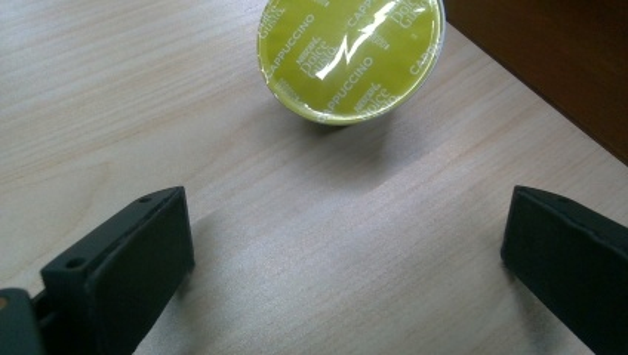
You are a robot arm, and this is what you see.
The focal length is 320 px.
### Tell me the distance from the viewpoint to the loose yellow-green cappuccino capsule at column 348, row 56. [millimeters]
92 millimeters or so.

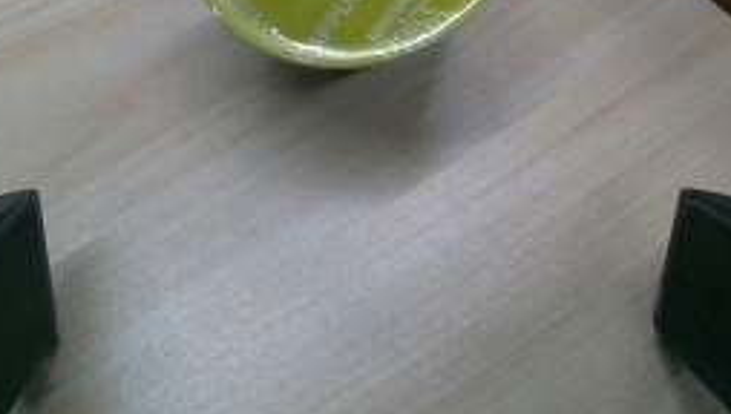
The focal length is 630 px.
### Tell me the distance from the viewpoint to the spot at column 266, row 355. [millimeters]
98 millimeters or so.

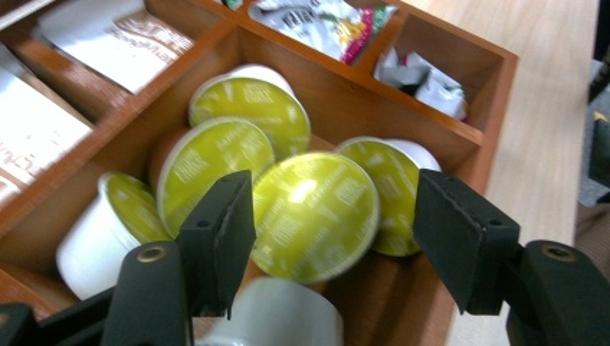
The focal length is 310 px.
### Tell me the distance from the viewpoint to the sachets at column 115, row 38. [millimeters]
143 millimeters or so.

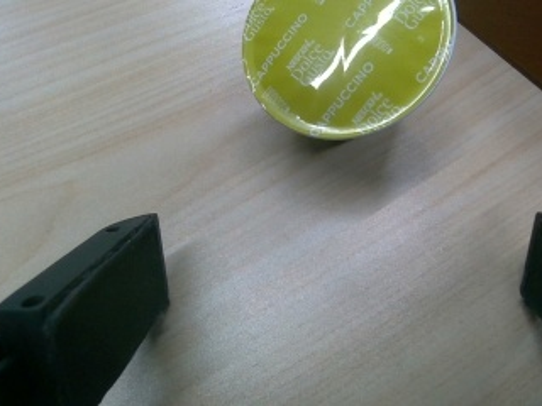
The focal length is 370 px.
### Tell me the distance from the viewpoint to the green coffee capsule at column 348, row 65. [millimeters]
91 millimeters or so.

